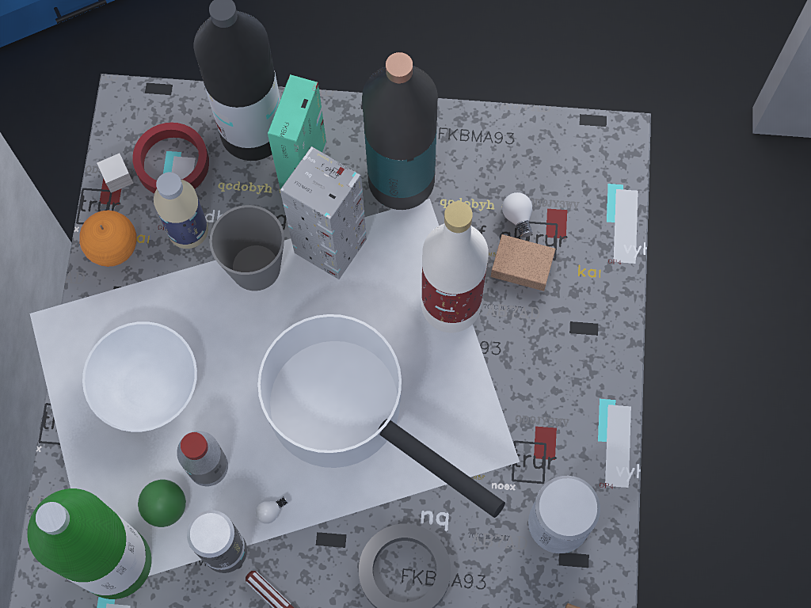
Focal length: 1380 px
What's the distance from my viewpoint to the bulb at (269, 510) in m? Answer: I'd say 1.65 metres.
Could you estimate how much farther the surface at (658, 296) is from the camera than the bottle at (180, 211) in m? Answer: The gap is 1.06 metres.
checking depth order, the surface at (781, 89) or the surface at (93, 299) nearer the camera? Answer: I'd say the surface at (93, 299).
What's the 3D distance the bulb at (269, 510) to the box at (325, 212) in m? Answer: The distance is about 0.37 metres.
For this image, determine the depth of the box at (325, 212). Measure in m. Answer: 1.58 metres from the camera.
